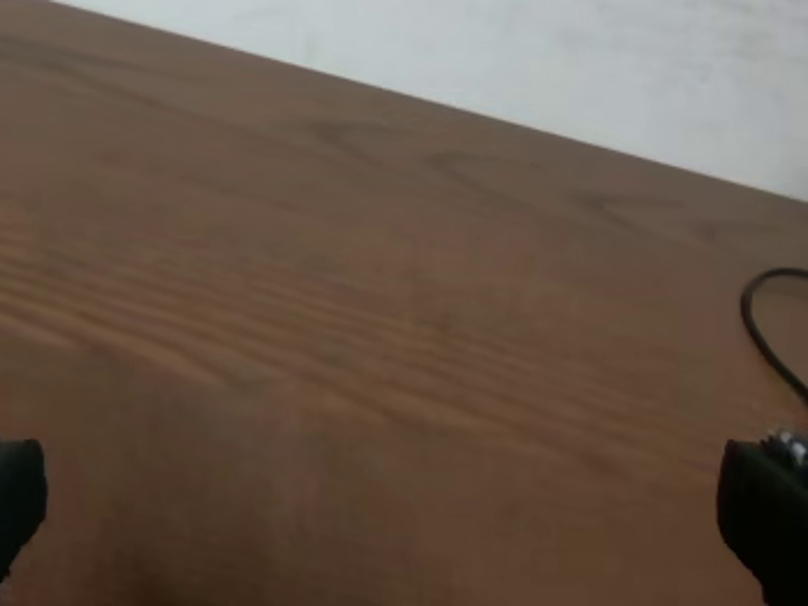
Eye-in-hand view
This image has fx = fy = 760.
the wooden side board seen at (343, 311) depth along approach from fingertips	24.6 cm
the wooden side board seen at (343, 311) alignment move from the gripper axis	Left: 2.2 cm, down: 14.0 cm
